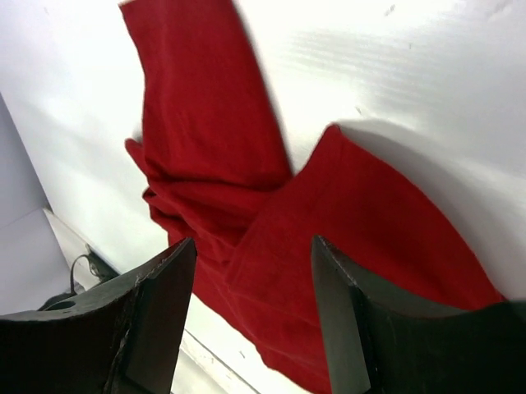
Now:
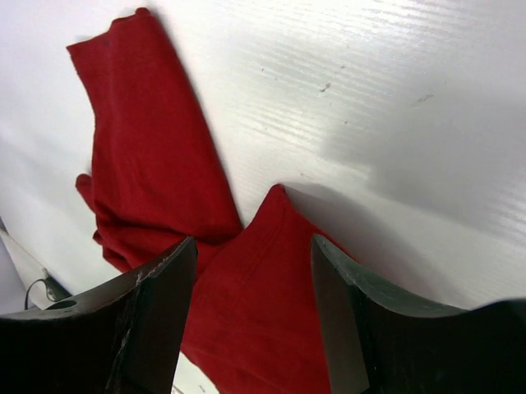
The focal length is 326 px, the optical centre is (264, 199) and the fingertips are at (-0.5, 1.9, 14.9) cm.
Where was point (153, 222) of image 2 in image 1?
[203, 175]
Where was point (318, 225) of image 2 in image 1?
[382, 158]
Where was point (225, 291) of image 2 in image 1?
[281, 231]
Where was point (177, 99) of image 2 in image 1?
[231, 43]
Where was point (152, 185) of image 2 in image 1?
[203, 137]
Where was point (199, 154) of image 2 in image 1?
[251, 99]
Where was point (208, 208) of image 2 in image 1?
[259, 156]
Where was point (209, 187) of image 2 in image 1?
[261, 133]
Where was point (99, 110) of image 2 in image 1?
[149, 67]
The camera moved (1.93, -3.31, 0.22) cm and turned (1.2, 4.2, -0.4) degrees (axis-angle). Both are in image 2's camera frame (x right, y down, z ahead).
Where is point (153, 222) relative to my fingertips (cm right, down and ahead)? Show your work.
Same point in image 1: (203, 175)
Lens distortion: small
Corrected for the turn = (203, 175) rotated by (-1.2, -4.2, 0.4) degrees = (178, 181)
Shift in y = 181 − 222 = -41 px
Pixels from centre = 181 − 199 = -18 px
Depth = (focal length × move down − pixels from centre × move ahead) ÷ shift = (326 × (-3.31) − (-18) × 0.22) ÷ (-41) = (-1079.06 − (-3.96)) ÷ (-41) = -1075.1 ÷ (-41) = 26.2 cm
Right of the camera = (x − centre x) × depth ÷ focal length = (153 − 264) × 26.2 ÷ 326 = -8.9 cm
Down from the camera = (y − centre y) × depth ÷ focal length = (222 − 199) × 26.2 ÷ 326 = 1.8 cm
Offset = (right, down, depth) − fingertips = (-8.9, 1.8, 26.2) − (-0.5, 1.9, 14.9) = (-8.4, -0.1, 11.3) cm
If I closed now, would that point be between the fingertips? no
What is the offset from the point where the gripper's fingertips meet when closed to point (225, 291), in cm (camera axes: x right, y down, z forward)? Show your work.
Same point in image 1: (281, 231)
Lens distortion: small
Corrected for the turn = (281, 231) rotated by (-1.2, -4.2, 0.4) degrees = (257, 238)
Shift in y = 238 − 291 = -53 px
Pixels from centre = 238 − 199 = 39 px
Depth = (focal length × move down − pixels from centre × move ahead) ÷ shift = (326 × (-3.31) − 39 × 0.22) ÷ (-53) = (-1079.06 − 8.58) ÷ (-53) = -1087.64 ÷ (-53) = 20.5 cm
Right of the camera = (x − centre x) × depth ÷ focal length = (225 − 264) × 20.5 ÷ 326 = -2.5 cm
Down from the camera = (y − centre y) × depth ÷ focal length = (291 − 199) × 20.5 ÷ 326 = 5.8 cm
Offset = (right, down, depth) − fingertips = (-2.5, 5.8, 20.5) − (-0.5, 1.9, 14.9) = (-2.0, 3.9, 5.6) cm
If I closed now, would that point be between the fingertips? no
